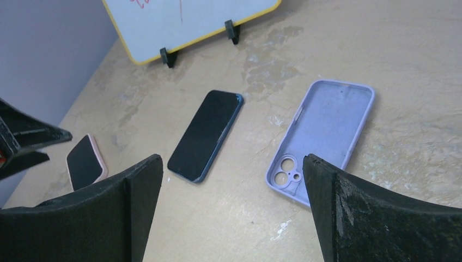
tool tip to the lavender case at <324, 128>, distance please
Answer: 16.2 cm
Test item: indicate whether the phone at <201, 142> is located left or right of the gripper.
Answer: left
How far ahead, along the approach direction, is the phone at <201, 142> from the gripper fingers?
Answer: 12.7 cm
